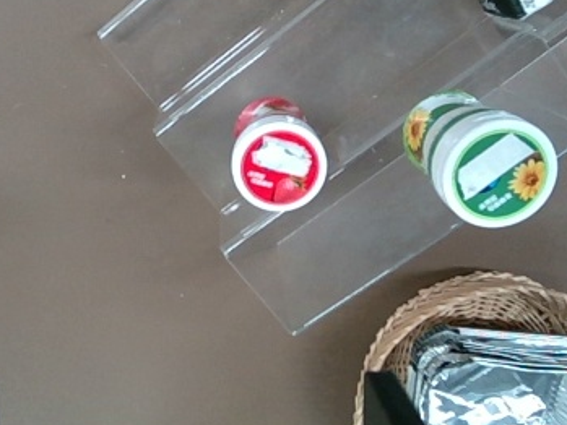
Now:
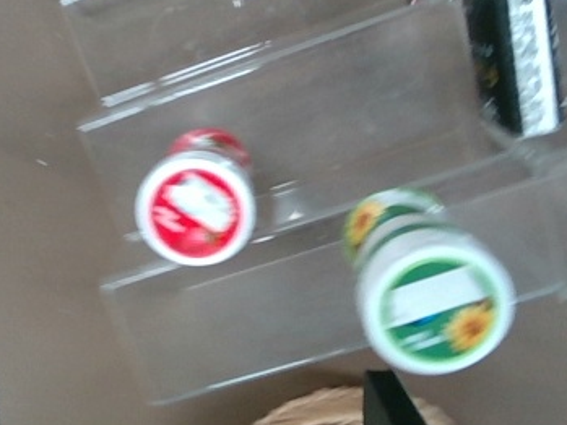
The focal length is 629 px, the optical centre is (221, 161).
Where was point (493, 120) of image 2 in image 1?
[495, 13]
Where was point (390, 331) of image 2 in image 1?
[469, 202]
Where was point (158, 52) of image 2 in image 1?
[192, 50]
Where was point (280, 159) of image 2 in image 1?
[327, 105]
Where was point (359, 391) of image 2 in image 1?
[453, 280]
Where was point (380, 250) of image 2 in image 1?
[438, 145]
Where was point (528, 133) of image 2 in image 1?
[529, 12]
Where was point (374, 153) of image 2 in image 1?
[403, 73]
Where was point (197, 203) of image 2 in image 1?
[279, 158]
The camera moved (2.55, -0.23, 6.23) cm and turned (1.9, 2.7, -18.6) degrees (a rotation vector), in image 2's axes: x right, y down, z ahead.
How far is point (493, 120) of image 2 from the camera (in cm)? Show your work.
Match in image 1: (495, 13)
Lens distortion: small
Corrected for the turn = (495, 13) rotated by (-1.9, -2.7, 18.6) degrees = (488, 125)
Shift in x = 488 - 493 = -5 px, too small to triangulate
Depth ≈ 33.6 cm
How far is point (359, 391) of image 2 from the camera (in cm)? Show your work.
Match in image 1: (453, 280)
Lens distortion: small
Corrected for the turn = (453, 280) rotated by (-1.9, -2.7, 18.6) degrees = (369, 362)
Shift in y = 362 - 391 = -29 px
Pixels from centre = 362 - 161 = 201 px
Depth = (focal length · move down - pixels from centre · move ahead) / shift = (629 · (-0.23) - 201 · 6.23) / (-29) = (-144.67 - 1252.23) / (-29) = -1396.9 / (-29) = 48.2 cm
